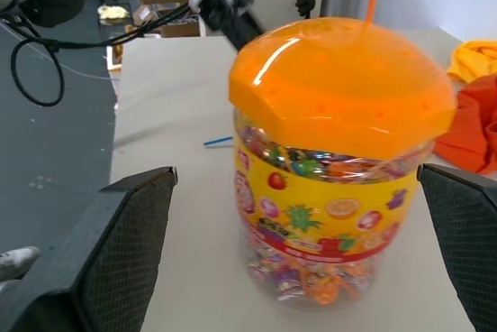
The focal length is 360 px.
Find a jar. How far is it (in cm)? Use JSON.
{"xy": [330, 149], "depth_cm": 19.1}
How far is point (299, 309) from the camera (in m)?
0.31
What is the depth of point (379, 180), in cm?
20.6
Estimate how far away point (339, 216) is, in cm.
22.2
